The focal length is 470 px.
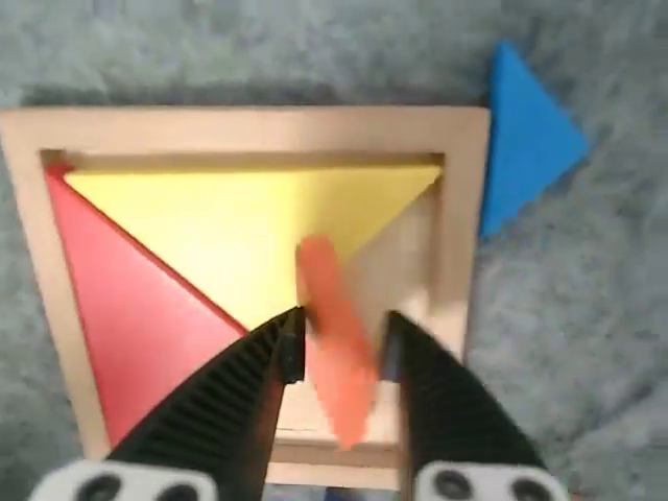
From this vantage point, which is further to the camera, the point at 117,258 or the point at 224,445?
the point at 117,258

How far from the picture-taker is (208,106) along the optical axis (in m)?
0.125

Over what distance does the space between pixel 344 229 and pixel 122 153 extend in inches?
2.45

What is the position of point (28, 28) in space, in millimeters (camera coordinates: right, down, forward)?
(-76, -55, 121)

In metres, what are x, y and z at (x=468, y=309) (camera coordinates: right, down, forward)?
(0.043, 0.020, 0.145)

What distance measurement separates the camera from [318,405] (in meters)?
0.162

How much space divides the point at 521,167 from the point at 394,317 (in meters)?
0.049

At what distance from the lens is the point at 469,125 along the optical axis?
0.114 m

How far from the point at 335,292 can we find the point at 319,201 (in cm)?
2.5

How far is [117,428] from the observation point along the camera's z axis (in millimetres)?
163

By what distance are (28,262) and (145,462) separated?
0.326ft

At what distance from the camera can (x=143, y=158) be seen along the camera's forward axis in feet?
0.418

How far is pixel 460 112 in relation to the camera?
0.371 ft

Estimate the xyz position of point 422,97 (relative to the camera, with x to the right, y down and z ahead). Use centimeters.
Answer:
(2.4, -3.7, 12.1)

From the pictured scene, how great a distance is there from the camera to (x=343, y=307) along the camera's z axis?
0.115 meters

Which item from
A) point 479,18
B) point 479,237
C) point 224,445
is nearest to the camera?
point 224,445

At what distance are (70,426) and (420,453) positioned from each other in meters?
0.151

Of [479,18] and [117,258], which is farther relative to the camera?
[117,258]

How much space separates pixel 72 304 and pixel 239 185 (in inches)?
2.60

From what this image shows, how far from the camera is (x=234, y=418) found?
88mm

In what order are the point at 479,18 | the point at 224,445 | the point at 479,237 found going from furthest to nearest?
the point at 479,237 > the point at 479,18 > the point at 224,445

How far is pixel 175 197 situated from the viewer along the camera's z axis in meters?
0.127

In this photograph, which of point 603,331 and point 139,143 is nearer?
point 139,143
